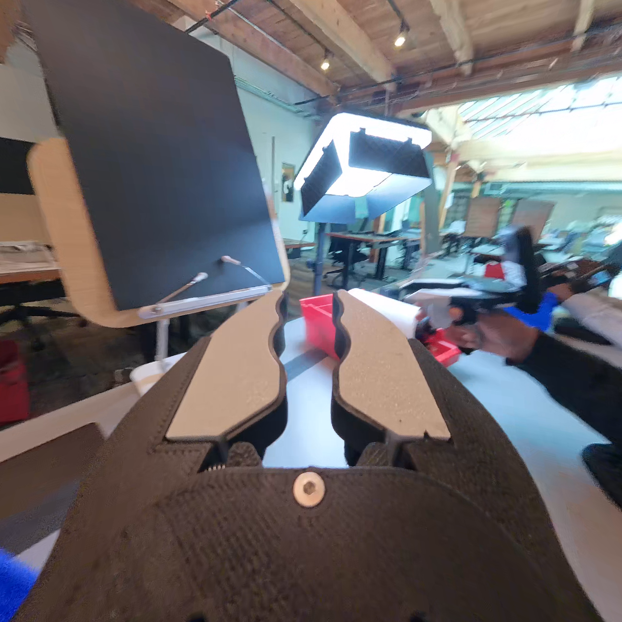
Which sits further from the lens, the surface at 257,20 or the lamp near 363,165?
surface at 257,20
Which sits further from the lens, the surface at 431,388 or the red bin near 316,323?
red bin near 316,323
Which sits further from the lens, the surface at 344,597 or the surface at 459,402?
surface at 459,402
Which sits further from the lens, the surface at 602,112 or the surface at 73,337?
surface at 602,112
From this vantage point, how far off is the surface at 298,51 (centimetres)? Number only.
421.3
